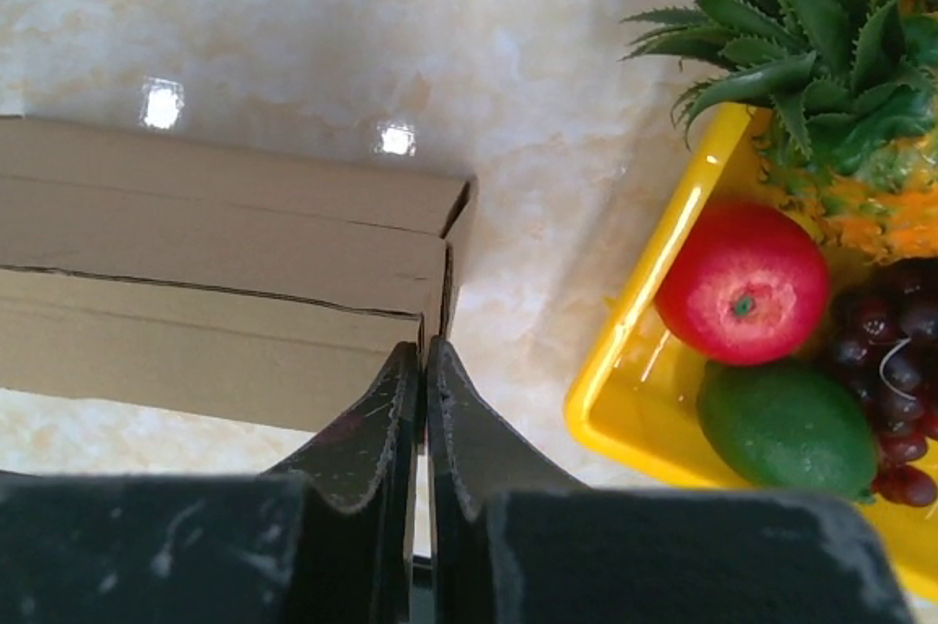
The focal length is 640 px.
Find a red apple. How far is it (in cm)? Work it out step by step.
Position in the image: (745, 288)
Edge pixels: (712, 356), (786, 217)
Size in pixels = sqrt((786 - 712)**2 + (356 - 217)**2) = 157 px
True size ~ 7.1 cm
Depth = focal length * true size / size in pixels = 640 * 7.1 / 157 = 28.9 cm
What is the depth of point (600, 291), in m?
0.35
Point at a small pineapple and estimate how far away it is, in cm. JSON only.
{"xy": [857, 80], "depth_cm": 22.6}
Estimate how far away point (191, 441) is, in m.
0.40
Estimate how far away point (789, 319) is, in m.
0.28
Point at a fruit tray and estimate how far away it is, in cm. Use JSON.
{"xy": [629, 402], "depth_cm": 35.1}
